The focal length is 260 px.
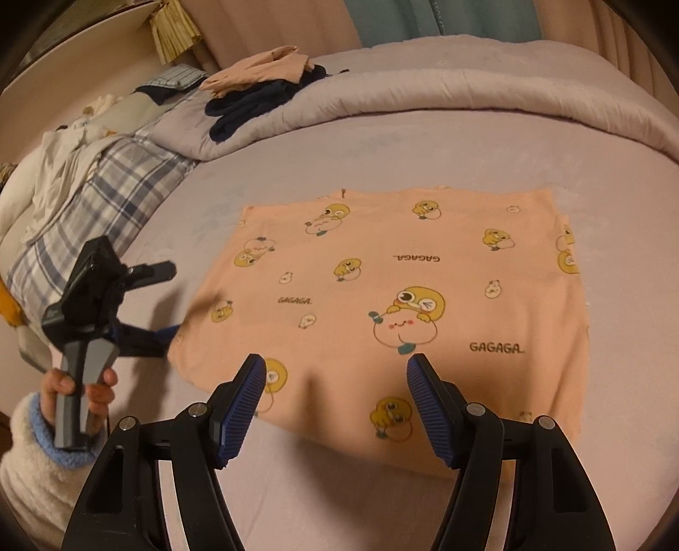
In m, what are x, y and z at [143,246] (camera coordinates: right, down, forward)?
(-0.452, -0.103, 0.477)

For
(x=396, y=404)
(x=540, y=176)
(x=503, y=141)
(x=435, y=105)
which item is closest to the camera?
(x=396, y=404)

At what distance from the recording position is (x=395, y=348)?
149 millimetres

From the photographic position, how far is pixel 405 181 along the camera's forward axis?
260 millimetres

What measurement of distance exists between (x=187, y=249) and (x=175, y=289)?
0.08 meters

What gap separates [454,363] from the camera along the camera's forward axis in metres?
0.13

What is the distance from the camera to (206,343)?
0.21 metres

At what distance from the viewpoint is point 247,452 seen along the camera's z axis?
153 mm

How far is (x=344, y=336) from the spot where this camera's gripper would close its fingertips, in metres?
0.04

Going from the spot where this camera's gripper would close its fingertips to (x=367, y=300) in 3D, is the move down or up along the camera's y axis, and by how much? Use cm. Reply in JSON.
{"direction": "up", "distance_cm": 3.0}

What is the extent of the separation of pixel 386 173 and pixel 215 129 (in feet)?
1.79

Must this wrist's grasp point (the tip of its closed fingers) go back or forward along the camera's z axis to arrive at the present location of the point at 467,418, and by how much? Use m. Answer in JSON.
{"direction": "back", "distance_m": 0.061}

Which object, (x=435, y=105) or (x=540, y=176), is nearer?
(x=540, y=176)

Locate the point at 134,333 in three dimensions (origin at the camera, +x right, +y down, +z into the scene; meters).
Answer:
(-0.213, 0.044, 0.210)

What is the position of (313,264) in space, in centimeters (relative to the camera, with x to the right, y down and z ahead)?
(-2.1, -2.3, 22.0)

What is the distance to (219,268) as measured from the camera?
0.26m

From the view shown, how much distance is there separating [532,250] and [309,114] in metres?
0.51

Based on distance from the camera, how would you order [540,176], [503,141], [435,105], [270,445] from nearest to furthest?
1. [270,445]
2. [540,176]
3. [503,141]
4. [435,105]

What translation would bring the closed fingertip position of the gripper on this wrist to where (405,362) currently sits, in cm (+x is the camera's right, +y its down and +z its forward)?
(3.7, 0.4, 1.2)

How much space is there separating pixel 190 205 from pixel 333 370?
0.51 metres

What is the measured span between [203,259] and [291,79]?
0.46 metres

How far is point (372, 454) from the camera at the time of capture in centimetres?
12.2

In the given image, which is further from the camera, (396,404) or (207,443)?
(396,404)

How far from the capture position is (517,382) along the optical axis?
0.363 ft

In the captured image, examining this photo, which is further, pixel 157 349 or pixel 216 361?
pixel 157 349

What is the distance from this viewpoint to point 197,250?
13.55 inches

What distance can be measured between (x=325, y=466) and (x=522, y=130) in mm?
448
